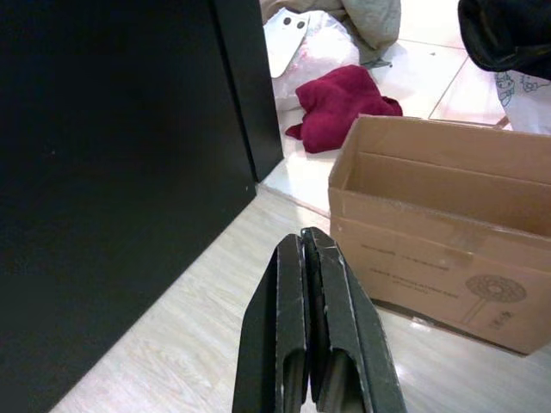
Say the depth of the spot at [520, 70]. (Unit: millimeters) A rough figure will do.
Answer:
659 millimetres.
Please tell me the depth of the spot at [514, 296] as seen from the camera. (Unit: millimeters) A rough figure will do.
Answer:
547 millimetres.
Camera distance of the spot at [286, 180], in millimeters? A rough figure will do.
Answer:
1105 millimetres.
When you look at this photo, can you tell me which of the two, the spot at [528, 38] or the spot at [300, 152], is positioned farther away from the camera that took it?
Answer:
The spot at [300, 152].
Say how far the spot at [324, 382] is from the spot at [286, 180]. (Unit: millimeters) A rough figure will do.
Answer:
1043 millimetres.
